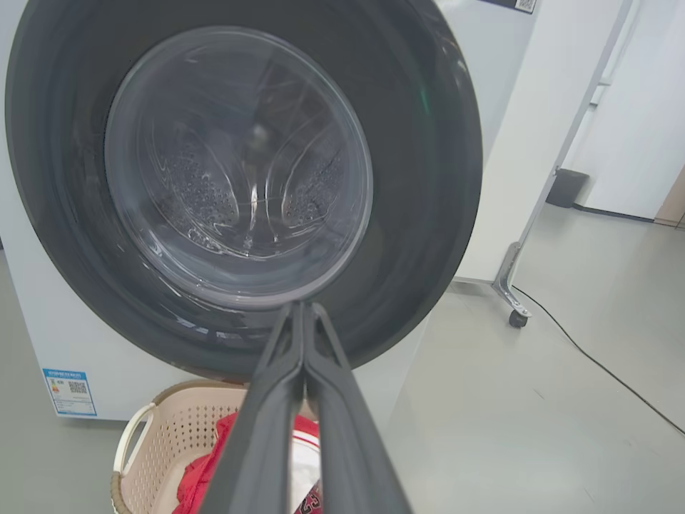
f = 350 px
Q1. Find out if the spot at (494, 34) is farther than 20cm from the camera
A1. yes

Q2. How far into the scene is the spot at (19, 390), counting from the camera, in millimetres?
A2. 432mm

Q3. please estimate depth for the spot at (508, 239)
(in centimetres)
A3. 115.0cm

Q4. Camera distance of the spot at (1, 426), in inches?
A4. 15.0in

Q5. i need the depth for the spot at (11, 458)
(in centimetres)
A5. 35.8cm

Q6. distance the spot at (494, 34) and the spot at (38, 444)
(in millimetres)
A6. 724mm

